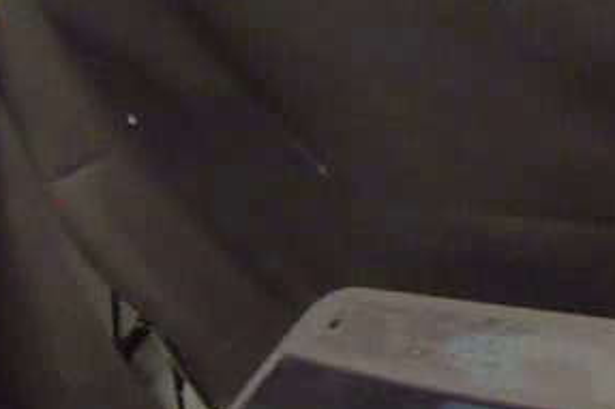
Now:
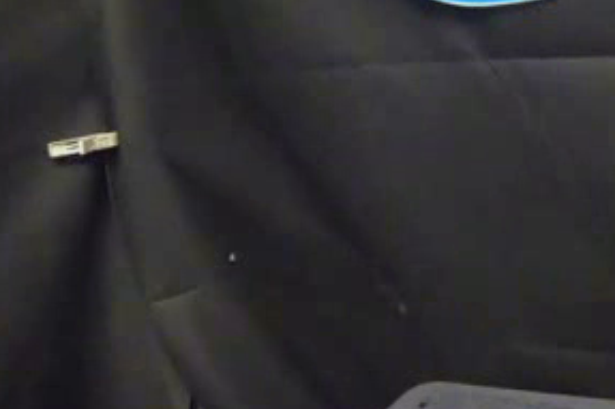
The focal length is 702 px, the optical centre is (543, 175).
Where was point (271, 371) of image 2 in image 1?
[189, 245]
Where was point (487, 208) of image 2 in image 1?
[412, 53]
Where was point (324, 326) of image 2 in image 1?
[235, 199]
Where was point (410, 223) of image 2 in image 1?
[319, 74]
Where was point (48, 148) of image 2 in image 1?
out of view
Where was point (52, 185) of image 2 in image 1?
out of view
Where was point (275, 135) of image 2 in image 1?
out of view
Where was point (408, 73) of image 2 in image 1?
out of view
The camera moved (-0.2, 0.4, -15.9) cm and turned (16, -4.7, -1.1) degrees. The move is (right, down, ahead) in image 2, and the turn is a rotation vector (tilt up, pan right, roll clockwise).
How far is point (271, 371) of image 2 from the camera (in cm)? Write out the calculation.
In image 1: (189, 245)
Lens distortion: too large to triangulate
Depth ≈ 107.3 cm
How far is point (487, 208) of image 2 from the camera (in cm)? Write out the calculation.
In image 1: (412, 53)
Lens distortion: too large to triangulate
Depth ≈ 78.3 cm
